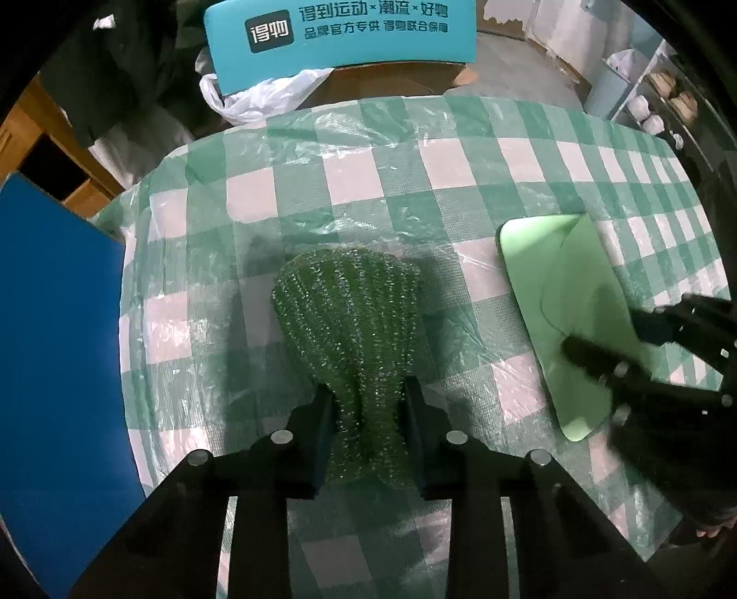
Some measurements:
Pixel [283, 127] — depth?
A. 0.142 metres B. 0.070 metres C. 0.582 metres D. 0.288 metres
A
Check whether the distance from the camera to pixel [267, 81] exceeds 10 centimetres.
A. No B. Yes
B
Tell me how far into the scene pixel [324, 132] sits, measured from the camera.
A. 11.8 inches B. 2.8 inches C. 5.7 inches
C
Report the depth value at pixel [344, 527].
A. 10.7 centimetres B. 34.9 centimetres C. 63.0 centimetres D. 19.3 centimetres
A
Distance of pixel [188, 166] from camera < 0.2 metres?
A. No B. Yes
B
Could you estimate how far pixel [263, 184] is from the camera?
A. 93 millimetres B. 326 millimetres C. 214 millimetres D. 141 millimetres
D
